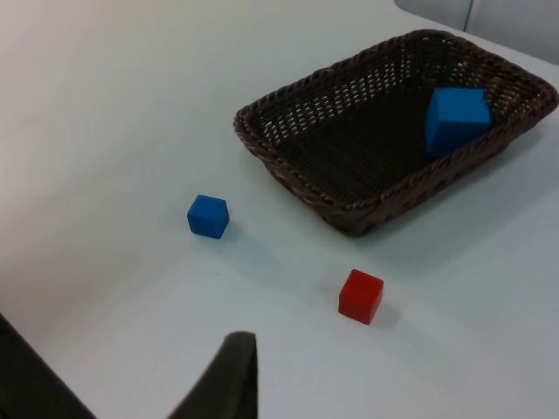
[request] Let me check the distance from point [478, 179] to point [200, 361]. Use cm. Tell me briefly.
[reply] I'd say 33.9 centimeters.
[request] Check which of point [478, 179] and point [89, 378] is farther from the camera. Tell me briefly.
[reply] My answer is point [478, 179].
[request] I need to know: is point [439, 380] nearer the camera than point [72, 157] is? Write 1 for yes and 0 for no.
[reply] 1
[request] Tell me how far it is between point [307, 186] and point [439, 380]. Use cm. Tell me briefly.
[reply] Looks like 18.9 centimeters.
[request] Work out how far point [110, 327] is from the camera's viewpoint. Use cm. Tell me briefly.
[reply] Depth: 45.0 centimeters.
